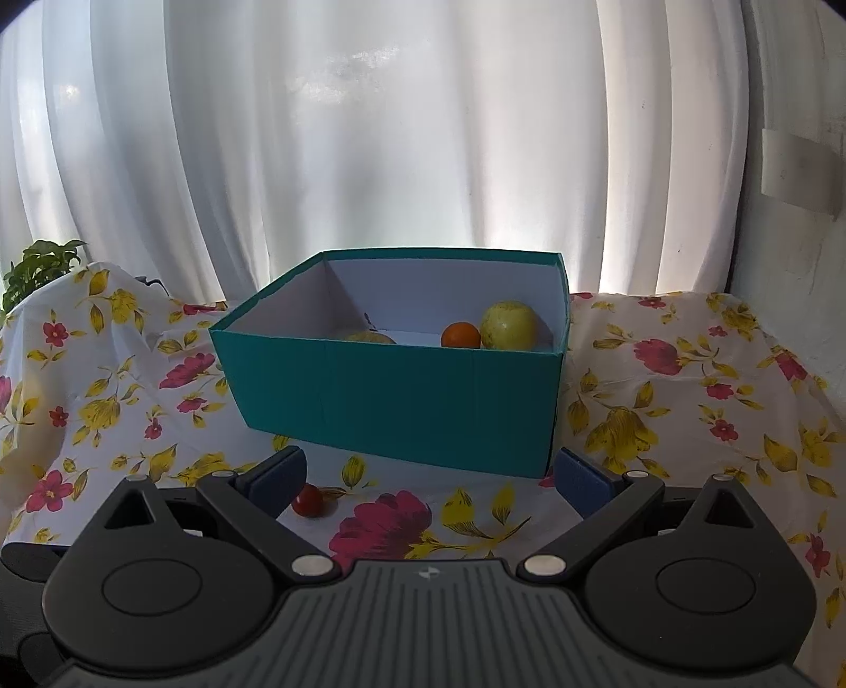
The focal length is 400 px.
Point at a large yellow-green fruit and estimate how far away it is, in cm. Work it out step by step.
Pixel: (509, 323)
Endpoints: (481, 324), (538, 326)
Size in the image = √((538 - 481)² + (326 - 324)²) = 57 px
Physical size ≈ 5.9 cm
Depth = focal length × physical size / size in the image = 400 × 5.9 / 57 = 41.4 cm
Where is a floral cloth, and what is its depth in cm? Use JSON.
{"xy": [112, 378], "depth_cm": 41.6}
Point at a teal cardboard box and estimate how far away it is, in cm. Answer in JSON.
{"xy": [412, 400], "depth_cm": 26.9}
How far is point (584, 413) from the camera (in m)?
0.332
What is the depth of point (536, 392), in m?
0.239
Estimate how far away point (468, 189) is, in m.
0.482
